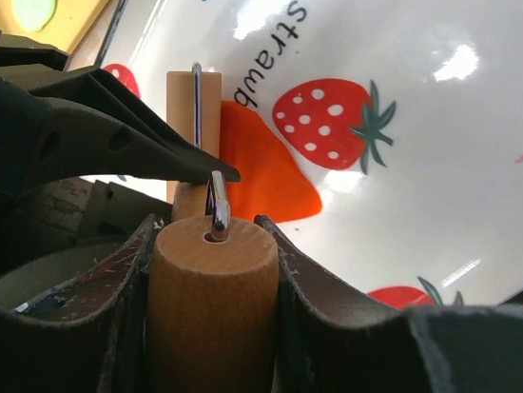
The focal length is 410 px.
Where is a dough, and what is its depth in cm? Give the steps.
Pixel: (261, 169)
Opposite edges: (257, 114), (280, 222)
Size in the image = sqrt((280 - 257)^2 + (222 - 114)^2) = 110 px
Physical size ≈ 6.4 cm
Distance = focal length * physical size / size in the image = 410 * 6.4 / 110 = 23.9 cm
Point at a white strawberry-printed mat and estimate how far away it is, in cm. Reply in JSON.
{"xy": [441, 223], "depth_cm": 18.9}
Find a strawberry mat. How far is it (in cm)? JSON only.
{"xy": [441, 127], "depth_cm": 18.1}
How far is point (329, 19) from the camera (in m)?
0.202
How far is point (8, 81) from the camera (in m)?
0.088
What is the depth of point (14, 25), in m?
0.365
